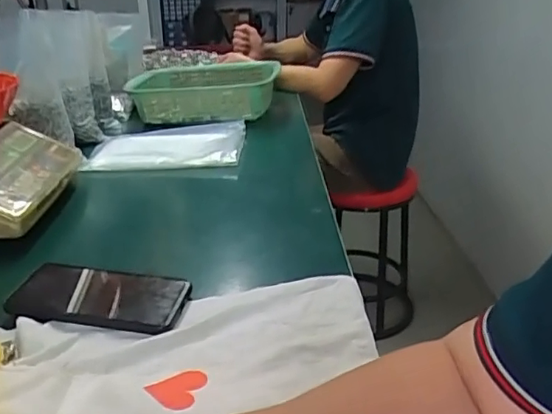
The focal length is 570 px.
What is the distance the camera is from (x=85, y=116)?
103.0 centimetres

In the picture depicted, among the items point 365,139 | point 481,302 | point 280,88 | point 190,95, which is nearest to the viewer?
point 190,95

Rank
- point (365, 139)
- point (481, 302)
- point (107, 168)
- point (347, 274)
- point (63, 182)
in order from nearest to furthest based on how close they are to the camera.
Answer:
point (347, 274)
point (63, 182)
point (107, 168)
point (365, 139)
point (481, 302)

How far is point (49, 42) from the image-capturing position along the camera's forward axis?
0.98 m

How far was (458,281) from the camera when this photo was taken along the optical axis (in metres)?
1.82

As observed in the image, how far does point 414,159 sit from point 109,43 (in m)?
0.85

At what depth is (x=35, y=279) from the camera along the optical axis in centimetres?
54.3

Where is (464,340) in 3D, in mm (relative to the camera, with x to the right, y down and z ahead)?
(119, 85, 360)

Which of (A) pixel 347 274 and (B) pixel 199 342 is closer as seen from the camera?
(B) pixel 199 342

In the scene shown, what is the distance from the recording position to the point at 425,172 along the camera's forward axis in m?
1.69

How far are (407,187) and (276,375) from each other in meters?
1.20

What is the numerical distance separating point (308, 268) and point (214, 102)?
0.61 meters

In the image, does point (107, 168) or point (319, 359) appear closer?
point (319, 359)

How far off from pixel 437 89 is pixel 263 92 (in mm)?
815

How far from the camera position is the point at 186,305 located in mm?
526

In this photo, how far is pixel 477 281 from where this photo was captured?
1.84 m

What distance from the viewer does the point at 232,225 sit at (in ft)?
2.28

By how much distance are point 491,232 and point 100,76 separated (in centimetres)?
130.6

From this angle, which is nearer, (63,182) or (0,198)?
(0,198)

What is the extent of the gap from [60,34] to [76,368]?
75.1 centimetres

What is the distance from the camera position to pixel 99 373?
43.9 cm

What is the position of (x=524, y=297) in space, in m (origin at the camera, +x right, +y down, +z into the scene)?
(0.134, 0.049, 0.312)

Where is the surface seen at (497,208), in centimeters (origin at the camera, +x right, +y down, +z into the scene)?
(70.6, 0.7, 185.9)
